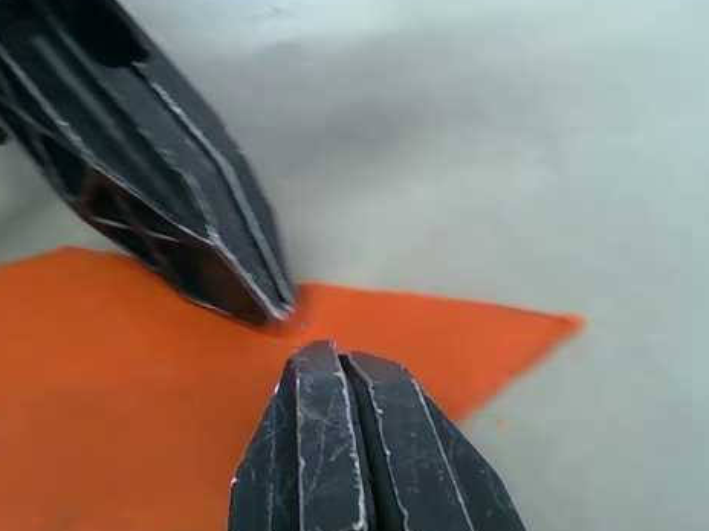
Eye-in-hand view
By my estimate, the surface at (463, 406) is 10.6 centimetres from the camera.
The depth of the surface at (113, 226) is 10.8 centimetres.
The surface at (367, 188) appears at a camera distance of 14.8 centimetres.
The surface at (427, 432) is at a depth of 7.0 centimetres.
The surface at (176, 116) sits 10.6 centimetres from the camera.
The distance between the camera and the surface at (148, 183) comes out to 9.8 centimetres.
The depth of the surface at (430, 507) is 6.0 centimetres.
